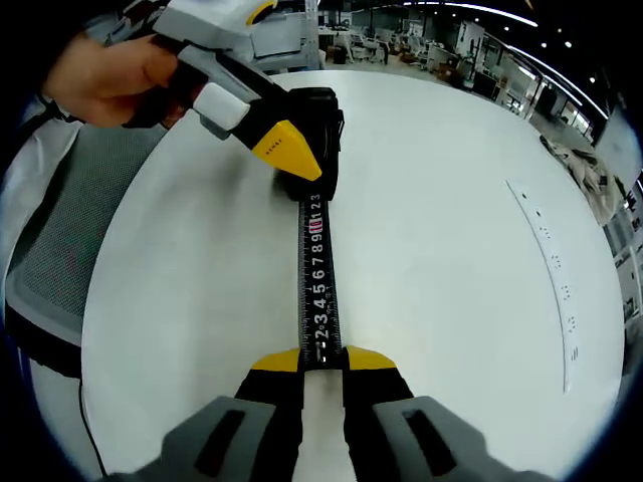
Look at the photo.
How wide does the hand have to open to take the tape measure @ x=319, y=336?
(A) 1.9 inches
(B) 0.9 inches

(B) 0.9 inches

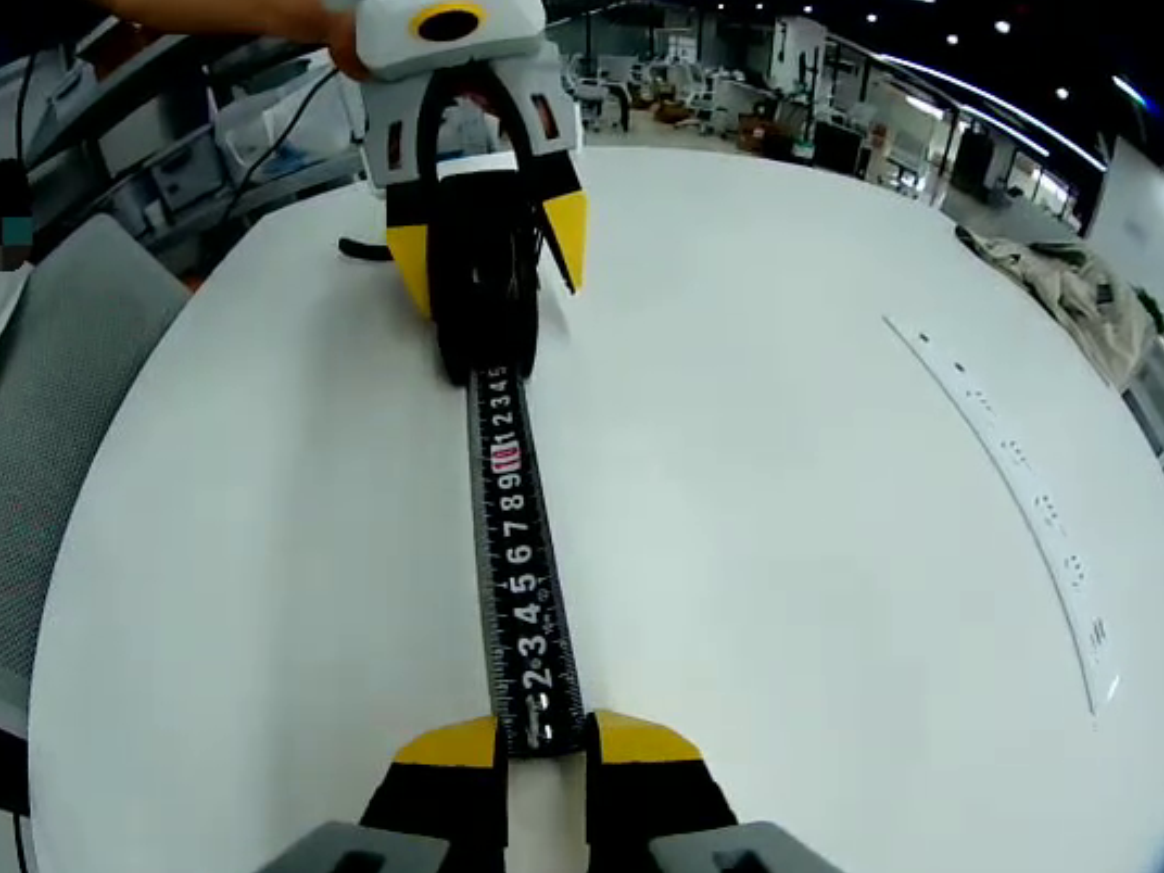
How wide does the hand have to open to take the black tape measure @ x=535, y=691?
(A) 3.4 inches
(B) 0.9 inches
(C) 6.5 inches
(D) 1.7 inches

(B) 0.9 inches

